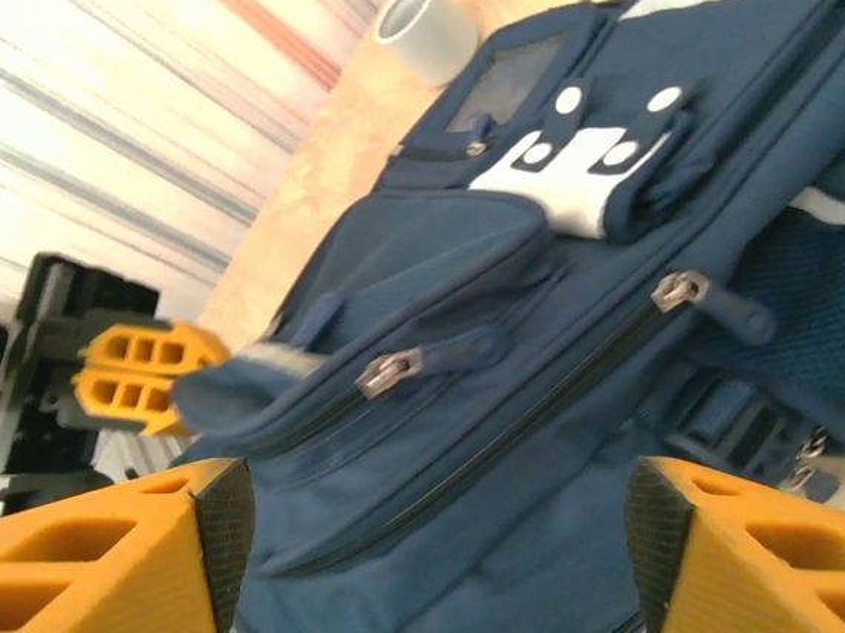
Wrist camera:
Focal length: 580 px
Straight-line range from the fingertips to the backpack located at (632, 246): 131mm.
